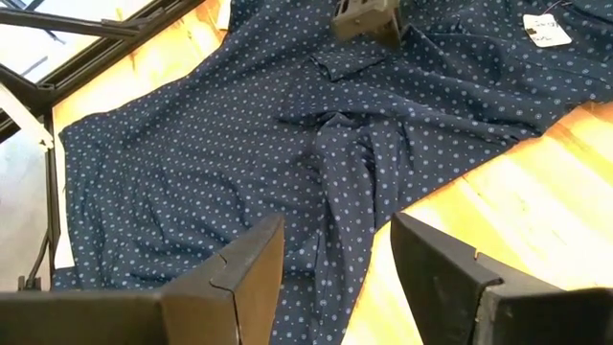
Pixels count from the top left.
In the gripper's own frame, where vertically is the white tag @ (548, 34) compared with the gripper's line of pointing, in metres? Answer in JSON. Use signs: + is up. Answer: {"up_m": 0.080}
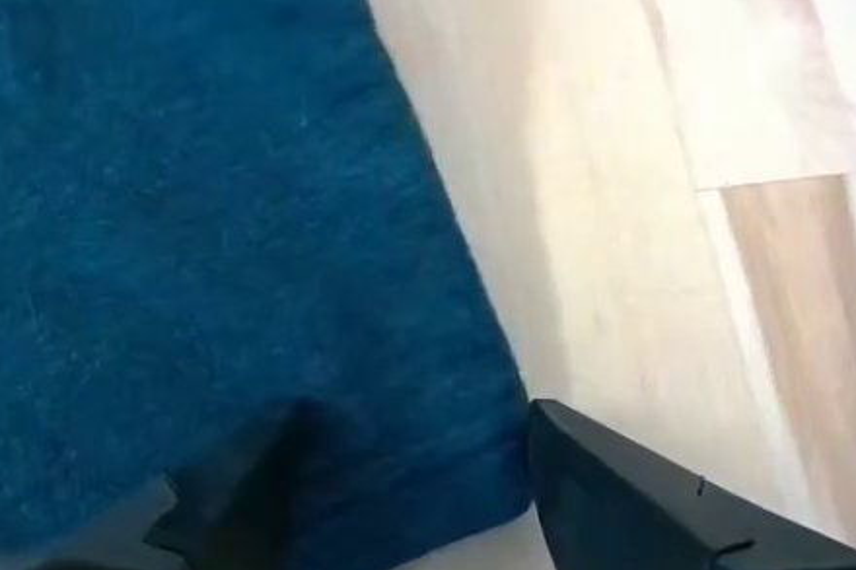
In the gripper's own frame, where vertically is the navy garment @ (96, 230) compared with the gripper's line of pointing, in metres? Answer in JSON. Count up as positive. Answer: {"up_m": 0.033}
